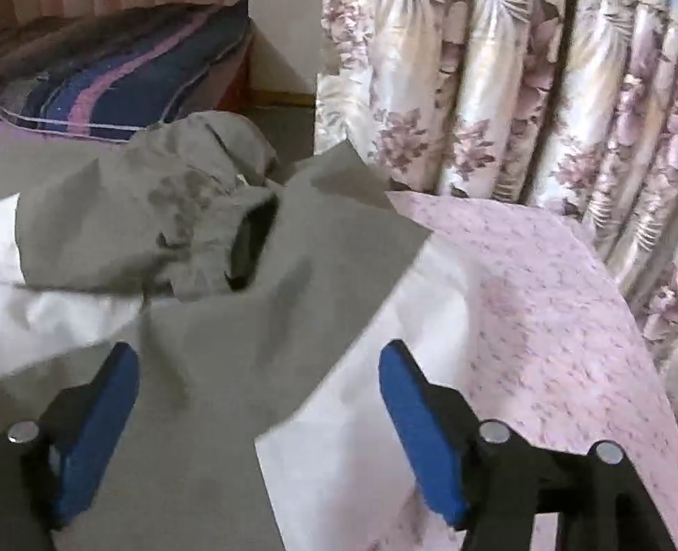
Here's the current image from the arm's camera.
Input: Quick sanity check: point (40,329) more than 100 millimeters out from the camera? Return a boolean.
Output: true
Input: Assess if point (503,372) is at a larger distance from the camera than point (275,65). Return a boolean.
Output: false
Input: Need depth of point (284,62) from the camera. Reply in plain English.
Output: Point (284,62) appears at a camera distance of 2262 millimeters.
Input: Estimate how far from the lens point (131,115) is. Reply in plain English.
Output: The image puts point (131,115) at a depth of 1088 millimeters.
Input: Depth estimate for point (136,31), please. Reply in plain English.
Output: Relative to the camera, point (136,31) sits at a depth of 1770 millimeters.
